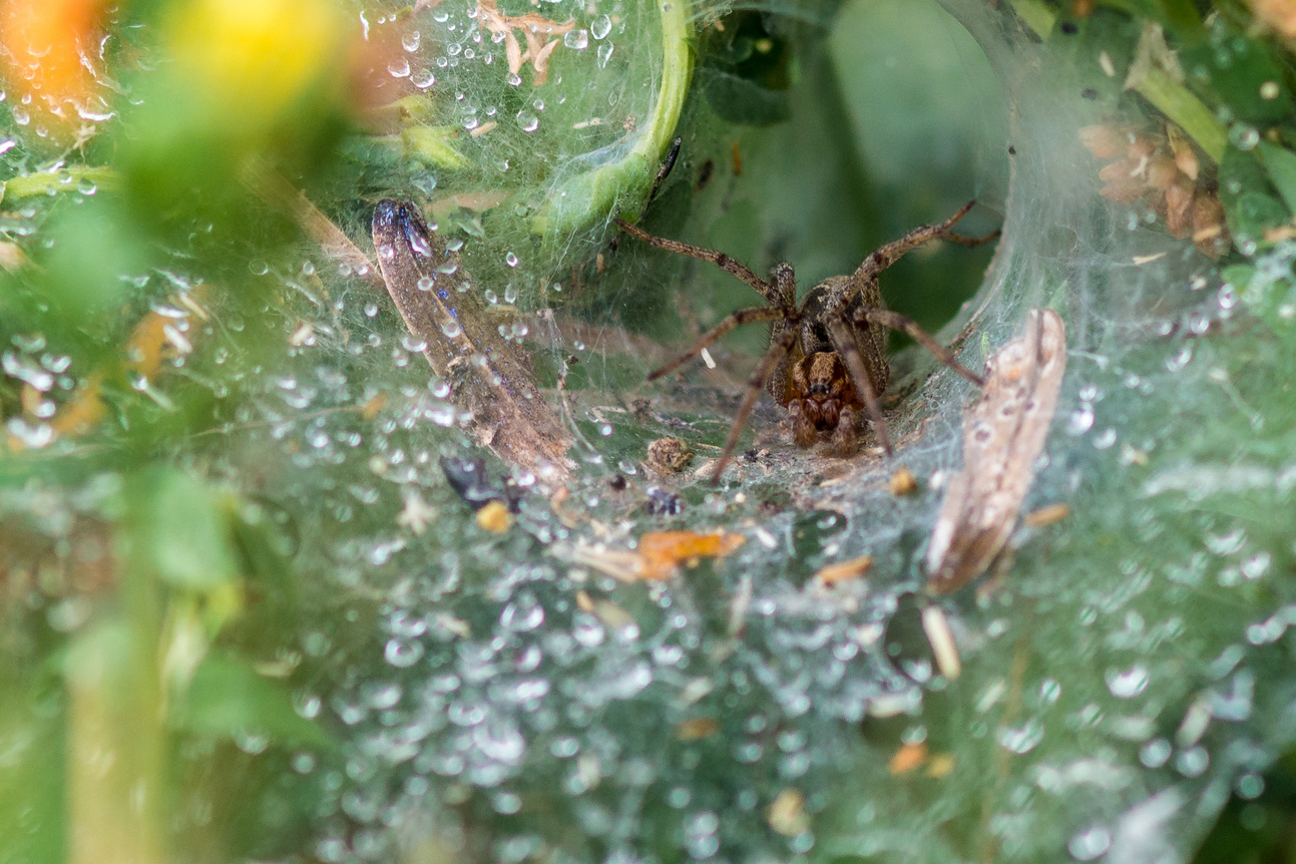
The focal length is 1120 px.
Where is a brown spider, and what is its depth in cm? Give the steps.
Location: (821, 339)
Endpoints: (649, 378), (999, 232)
Span in pixels = sqrt((999 - 649)**2 + (378 - 232)**2) = 379 px
Actual span ~ 2.8 cm
Depth = focal length * actual span / span in pixels = 1120 * 2.8 / 379 = 8.3 cm
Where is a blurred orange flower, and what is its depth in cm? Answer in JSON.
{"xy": [51, 25], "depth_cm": 6.3}
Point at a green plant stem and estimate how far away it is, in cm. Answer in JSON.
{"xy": [645, 137], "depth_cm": 7.0}
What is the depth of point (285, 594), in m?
0.050
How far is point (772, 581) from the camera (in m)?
0.054
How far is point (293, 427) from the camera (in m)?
0.056
